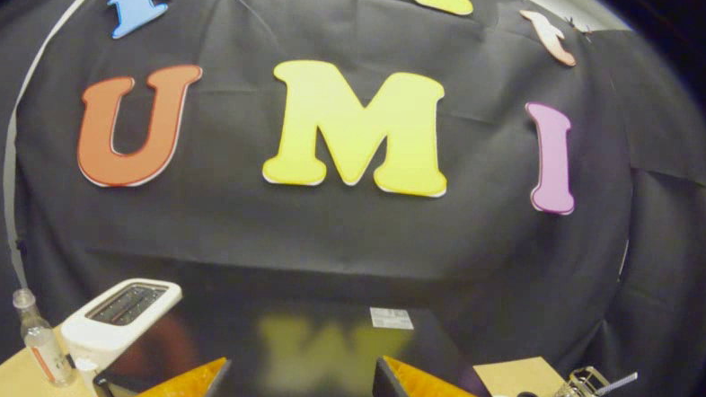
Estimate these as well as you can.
The image puts the spot at (120, 159) at a depth of 0.45 m.
Seen from the camera, the spot at (180, 312) lies at a depth of 0.25 m.
Of the spot at (407, 55) and the spot at (94, 328), the one farther from the camera is the spot at (407, 55).
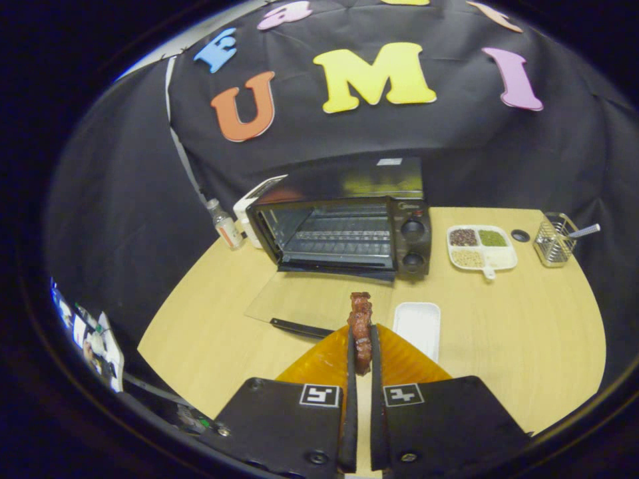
The image puts the spot at (508, 315) at a depth of 0.23 m.
Seen from the camera, the spot at (213, 171) lies at a depth of 0.86 m.
Of the spot at (249, 207) and the spot at (418, 335), the one farther from the camera is the spot at (249, 207).
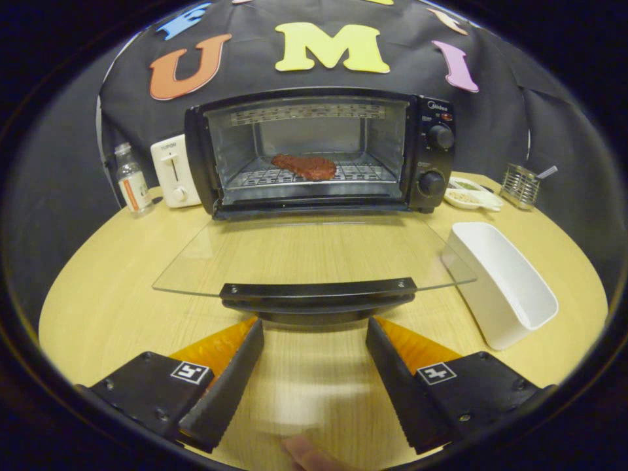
The image puts the spot at (335, 302) at a depth of 0.13 m.
Seen from the camera, the spot at (434, 252) lies at a depth of 0.21 m.
Of the spot at (486, 235) and the spot at (257, 188), the one farther from the camera is the spot at (257, 188).
